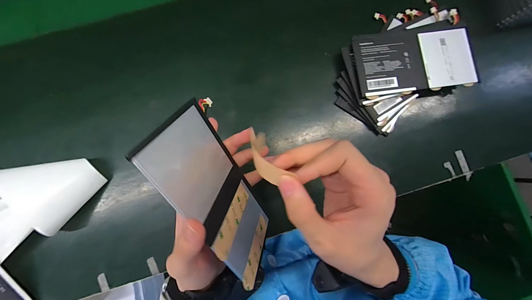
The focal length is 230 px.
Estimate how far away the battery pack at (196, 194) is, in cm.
21.3
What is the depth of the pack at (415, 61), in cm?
31.9
